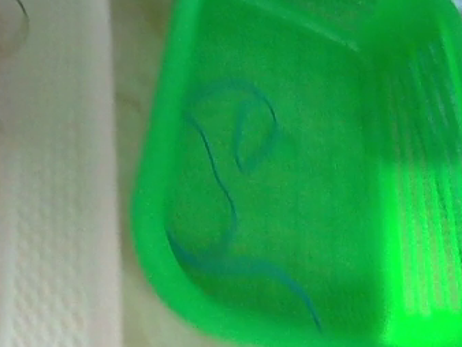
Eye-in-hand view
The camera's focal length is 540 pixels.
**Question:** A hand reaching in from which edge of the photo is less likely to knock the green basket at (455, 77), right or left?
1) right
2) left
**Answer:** 2)

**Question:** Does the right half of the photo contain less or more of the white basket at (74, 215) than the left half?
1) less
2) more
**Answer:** 1)

